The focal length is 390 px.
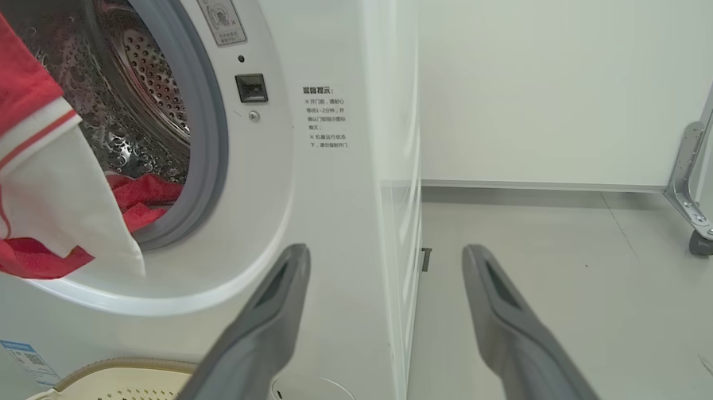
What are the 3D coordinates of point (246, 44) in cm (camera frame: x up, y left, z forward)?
(10.6, 7.5, 28.3)

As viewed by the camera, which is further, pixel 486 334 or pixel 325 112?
pixel 325 112

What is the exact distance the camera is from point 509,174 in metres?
0.881

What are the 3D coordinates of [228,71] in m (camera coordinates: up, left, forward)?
(0.091, 0.092, 0.295)

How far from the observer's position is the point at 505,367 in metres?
0.078

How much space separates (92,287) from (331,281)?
289 mm

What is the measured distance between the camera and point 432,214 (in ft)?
3.139

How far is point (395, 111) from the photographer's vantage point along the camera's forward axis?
1.208ft

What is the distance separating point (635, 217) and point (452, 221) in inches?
16.20

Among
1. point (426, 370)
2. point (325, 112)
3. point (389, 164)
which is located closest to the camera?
point (325, 112)

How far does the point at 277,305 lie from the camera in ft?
0.276

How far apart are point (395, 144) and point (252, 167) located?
130 mm

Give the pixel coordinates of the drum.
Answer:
(158, 82)

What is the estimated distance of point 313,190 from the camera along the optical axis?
308 mm

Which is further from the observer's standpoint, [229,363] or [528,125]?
[528,125]

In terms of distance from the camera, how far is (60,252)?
27.7 centimetres

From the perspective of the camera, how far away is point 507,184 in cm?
90.0

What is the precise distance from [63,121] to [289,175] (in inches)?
5.80
